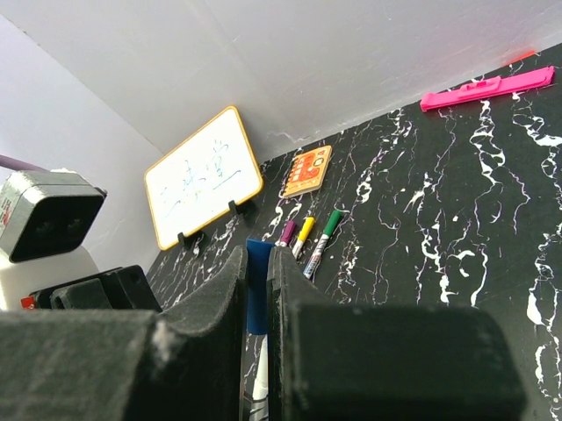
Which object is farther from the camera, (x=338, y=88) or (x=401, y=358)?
(x=338, y=88)

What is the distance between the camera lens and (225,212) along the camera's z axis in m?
0.684

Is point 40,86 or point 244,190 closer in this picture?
point 244,190

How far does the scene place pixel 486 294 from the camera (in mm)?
296

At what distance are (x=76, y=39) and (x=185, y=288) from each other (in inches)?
22.59

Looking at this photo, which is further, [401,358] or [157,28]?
[157,28]

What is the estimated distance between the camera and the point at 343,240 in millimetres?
454

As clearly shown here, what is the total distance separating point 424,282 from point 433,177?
14.7cm

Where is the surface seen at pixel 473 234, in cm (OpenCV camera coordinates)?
(19.0, 2.1, 34.0)

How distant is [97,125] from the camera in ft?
2.687

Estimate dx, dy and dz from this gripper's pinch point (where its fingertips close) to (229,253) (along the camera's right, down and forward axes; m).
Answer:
(-0.086, 0.054, 0.478)

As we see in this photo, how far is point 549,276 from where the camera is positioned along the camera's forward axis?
27.4 cm

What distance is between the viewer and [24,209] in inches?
6.23

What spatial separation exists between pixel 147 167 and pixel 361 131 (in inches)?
22.43

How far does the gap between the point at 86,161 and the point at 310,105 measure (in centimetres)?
52.8

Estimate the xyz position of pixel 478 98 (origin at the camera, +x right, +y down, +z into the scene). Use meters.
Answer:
(0.262, -0.154, 0.456)

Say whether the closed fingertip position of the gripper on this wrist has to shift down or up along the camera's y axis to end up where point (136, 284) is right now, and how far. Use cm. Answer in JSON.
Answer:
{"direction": "down", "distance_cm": 2.5}

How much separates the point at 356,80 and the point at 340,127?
100 millimetres

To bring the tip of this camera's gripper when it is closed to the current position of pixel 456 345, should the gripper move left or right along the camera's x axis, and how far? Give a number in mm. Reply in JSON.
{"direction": "right", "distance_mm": 25}

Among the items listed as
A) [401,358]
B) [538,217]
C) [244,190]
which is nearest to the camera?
[401,358]

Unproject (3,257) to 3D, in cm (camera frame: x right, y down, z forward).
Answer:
(-13.6, 2.1, 16.8)

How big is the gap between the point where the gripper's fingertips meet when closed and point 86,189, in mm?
108

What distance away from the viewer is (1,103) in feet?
2.270

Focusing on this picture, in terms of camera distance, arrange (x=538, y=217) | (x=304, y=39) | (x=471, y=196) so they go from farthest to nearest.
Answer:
(x=304, y=39) → (x=471, y=196) → (x=538, y=217)

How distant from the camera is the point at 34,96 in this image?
73.6 cm

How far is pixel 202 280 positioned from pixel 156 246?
0.303 metres

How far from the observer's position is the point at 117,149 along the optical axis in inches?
33.28
